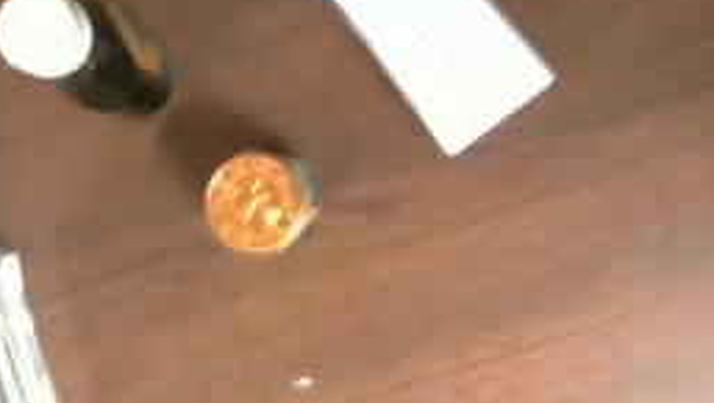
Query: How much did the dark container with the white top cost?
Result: Can't tell from the photo.
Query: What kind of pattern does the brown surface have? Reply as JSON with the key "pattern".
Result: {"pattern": "wood grain"}
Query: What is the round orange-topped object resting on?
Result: The round orange-topped object is resting on a brown tabletop.
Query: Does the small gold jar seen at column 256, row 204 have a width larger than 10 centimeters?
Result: no
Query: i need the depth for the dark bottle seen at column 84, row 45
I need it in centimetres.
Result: 31.9 centimeters
